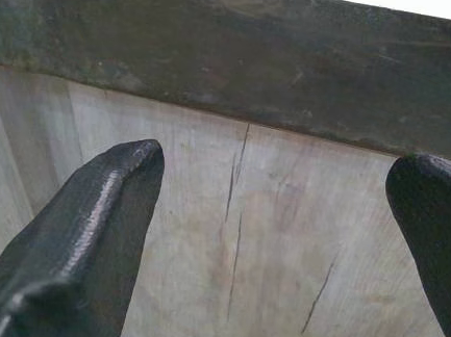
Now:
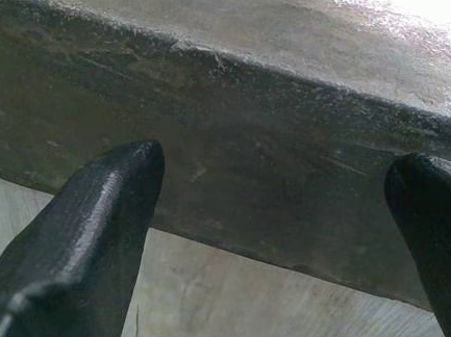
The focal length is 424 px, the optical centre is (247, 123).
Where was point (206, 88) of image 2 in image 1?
[304, 18]
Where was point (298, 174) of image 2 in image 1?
[360, 68]
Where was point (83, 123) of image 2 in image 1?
[227, 52]
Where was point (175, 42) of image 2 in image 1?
out of view
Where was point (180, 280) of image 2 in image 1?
[275, 183]
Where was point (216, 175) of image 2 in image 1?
[308, 76]
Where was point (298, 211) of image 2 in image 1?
[361, 95]
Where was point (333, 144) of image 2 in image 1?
[380, 44]
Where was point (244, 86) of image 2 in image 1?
[326, 14]
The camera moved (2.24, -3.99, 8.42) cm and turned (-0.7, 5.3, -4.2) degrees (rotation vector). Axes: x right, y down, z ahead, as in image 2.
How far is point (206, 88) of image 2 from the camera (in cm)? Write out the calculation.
Same point in image 1: (304, 18)
Lens distortion: small
With the camera's turn undone = (304, 18) rotated by (0.7, -5.3, 4.2) degrees = (272, 16)
Parallax in y = 16 - 88 = -72 px
Pixels from centre = 16 - 123 = -107 px
Depth = (focal length * move down - pixels from centre * move ahead) / parallax = (424 * (-3.99) - (-107) * 8.42) / (-72) = (-1691.76 - (-900.94)) / (-72) = -790.82 / (-72) = 11.0 cm
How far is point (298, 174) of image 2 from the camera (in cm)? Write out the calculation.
Same point in image 1: (360, 68)
Lens distortion: small
With the camera's turn undone = (360, 68) rotated by (0.7, -5.3, 4.2) degrees = (323, 71)
Parallax in y = 71 - 174 = -103 px
Pixels from centre = 71 - 123 = -52 px
Depth = (focal length * move down - pixels from centre * move ahead) / parallax = (424 * (-3.99) - (-52) * 8.42) / (-103) = (-1691.76 - (-437.84)) / (-103) = -1253.92 / (-103) = 12.2 cm
